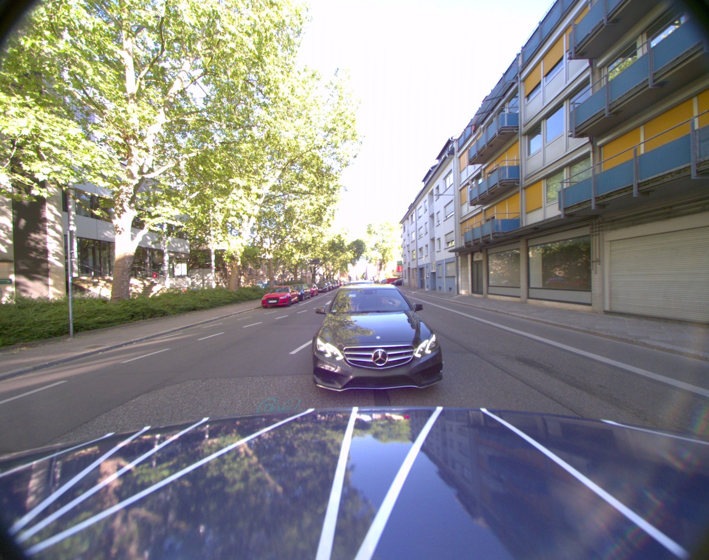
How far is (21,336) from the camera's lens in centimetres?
658

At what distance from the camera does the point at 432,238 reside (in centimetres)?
2942

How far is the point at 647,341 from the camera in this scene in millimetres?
5937

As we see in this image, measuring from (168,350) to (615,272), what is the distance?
14285mm

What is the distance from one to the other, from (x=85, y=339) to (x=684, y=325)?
17.4 meters

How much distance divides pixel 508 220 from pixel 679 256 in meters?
8.10

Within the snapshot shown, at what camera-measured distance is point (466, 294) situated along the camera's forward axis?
2068 centimetres

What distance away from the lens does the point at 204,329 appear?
9.85 metres

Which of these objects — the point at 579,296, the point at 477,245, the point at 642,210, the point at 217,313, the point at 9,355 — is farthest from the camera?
the point at 477,245

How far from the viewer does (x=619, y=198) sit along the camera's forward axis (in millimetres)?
6913

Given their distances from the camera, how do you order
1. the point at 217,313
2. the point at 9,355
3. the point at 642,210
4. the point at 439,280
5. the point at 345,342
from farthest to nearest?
1. the point at 439,280
2. the point at 217,313
3. the point at 642,210
4. the point at 9,355
5. the point at 345,342

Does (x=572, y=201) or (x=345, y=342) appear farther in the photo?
(x=572, y=201)

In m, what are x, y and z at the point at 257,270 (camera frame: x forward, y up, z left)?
(59.73, 3.08, 23.61)

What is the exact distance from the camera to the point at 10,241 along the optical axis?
1199 cm

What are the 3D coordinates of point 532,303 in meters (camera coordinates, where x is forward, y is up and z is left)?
(12.53, -1.04, -8.88)

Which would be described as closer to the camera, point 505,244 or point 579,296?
point 579,296

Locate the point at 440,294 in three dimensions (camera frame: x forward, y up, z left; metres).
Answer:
(24.00, -1.10, -8.13)

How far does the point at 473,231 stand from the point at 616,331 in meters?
9.71

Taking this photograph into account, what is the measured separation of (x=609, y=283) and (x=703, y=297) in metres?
2.38

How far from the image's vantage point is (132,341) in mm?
7766

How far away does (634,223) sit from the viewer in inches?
305

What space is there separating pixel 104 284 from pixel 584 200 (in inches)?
1007

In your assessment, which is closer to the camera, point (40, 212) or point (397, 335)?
point (397, 335)
